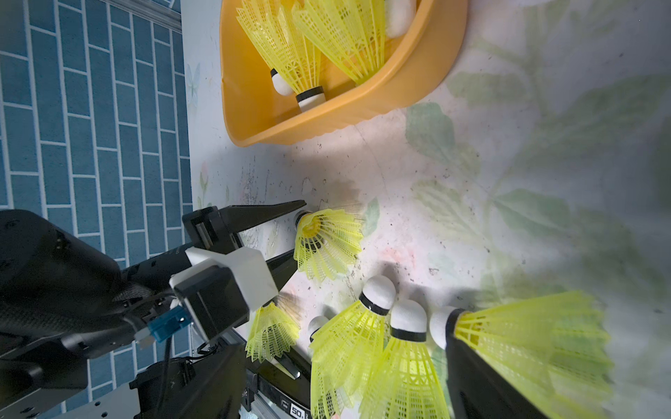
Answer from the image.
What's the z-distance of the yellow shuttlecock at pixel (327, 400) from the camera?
about 0.21 metres

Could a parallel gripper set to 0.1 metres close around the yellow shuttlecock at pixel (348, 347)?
yep

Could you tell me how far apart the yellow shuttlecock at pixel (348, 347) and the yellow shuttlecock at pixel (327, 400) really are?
about 0.06 metres

